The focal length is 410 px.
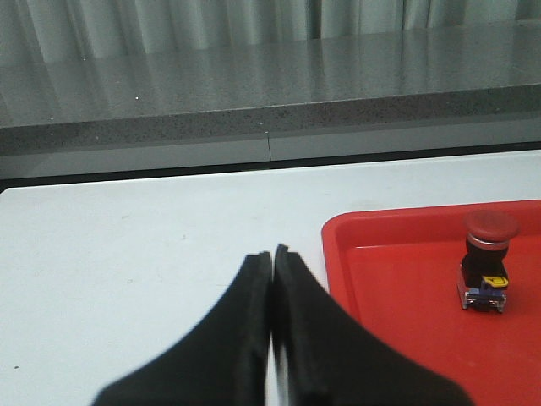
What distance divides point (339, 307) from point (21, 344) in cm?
36.7

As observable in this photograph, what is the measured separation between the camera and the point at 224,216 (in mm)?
512

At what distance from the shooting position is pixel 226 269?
0.419m

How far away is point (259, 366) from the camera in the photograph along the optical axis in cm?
7.6

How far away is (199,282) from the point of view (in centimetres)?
40.4

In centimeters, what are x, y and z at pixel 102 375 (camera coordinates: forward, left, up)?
(31.8, 12.8, -14.5)

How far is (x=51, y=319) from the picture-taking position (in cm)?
37.8

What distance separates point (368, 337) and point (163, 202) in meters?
0.512

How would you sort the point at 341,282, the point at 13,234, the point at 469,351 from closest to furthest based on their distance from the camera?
the point at 469,351, the point at 341,282, the point at 13,234

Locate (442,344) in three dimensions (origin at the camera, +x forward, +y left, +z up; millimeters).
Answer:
(309, -127, -119)

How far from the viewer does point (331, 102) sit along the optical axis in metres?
0.574

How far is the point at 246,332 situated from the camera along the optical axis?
0.249ft

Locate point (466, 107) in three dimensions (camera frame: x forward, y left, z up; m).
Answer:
(0.568, -0.265, 0.104)

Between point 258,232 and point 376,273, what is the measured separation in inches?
5.79

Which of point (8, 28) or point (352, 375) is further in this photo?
point (8, 28)

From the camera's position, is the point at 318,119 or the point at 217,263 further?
the point at 318,119

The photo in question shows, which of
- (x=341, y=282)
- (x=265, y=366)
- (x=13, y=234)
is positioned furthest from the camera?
(x=13, y=234)

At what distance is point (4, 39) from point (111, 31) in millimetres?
283

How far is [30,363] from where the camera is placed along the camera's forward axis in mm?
334

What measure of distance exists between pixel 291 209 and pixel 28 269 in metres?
0.300

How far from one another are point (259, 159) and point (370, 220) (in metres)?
0.257

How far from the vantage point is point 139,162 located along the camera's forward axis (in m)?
0.638

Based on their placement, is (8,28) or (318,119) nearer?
(318,119)
